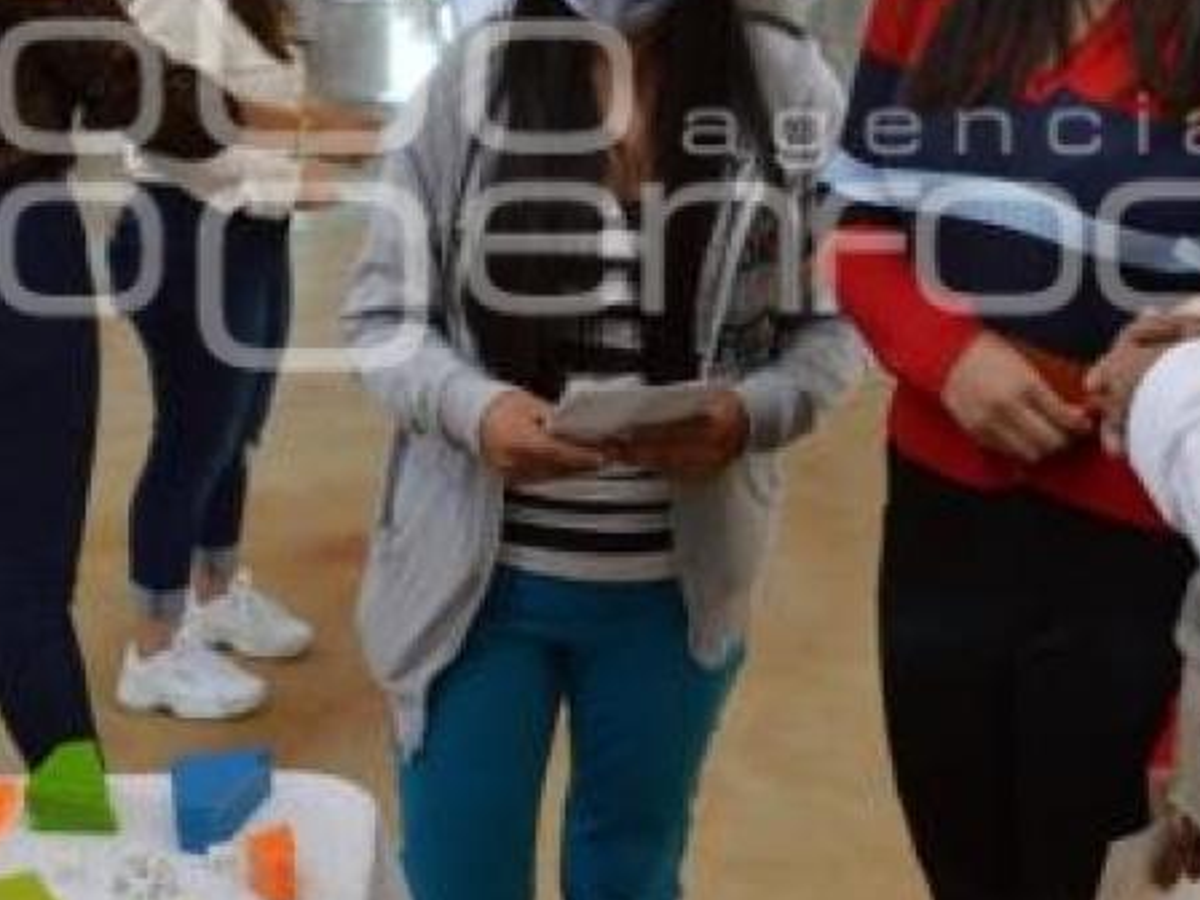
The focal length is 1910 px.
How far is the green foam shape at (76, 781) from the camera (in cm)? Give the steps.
Edge pixels: (73, 741), (72, 834)
True size: about 6.5 cm
Size in pixels = sqrt((73 - 72)^2 + (834 - 741)^2) = 93 px
Distance = focal length * true size / size in pixels = 1910 * 6.5 / 93 = 133.5 cm
